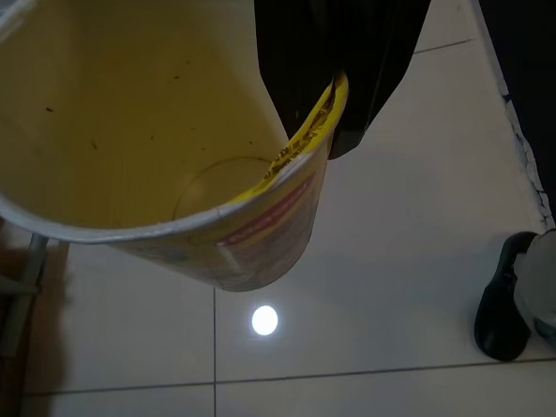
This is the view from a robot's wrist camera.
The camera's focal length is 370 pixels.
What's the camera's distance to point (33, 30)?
0.080 metres
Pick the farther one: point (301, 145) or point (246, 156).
Point (246, 156)
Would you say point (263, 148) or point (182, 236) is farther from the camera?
Point (263, 148)
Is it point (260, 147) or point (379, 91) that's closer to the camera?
Point (379, 91)
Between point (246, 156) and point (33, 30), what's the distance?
0.091 metres
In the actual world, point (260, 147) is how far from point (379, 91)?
0.089 metres
